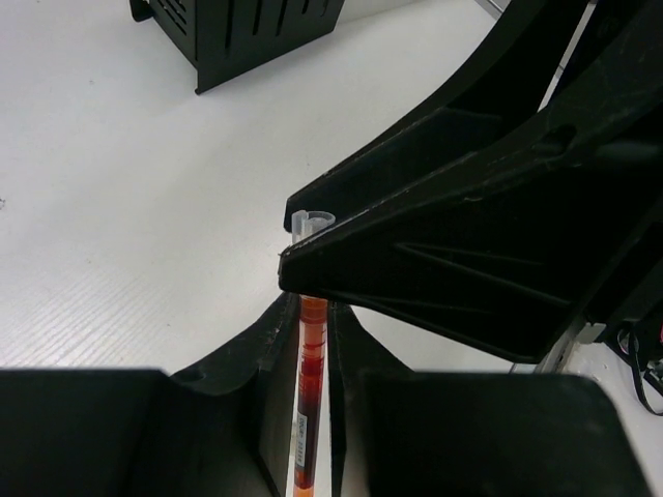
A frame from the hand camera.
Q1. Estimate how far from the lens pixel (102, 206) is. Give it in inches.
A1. 13.2 in.

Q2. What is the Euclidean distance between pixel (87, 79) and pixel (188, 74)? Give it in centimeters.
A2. Around 8.9 cm.

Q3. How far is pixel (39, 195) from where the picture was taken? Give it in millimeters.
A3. Maybe 324 mm.

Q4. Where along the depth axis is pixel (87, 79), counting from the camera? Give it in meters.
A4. Looks like 0.366 m.

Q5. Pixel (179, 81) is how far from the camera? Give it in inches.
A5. I'd say 15.5 in.

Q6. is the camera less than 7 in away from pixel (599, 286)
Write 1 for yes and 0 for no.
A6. 1

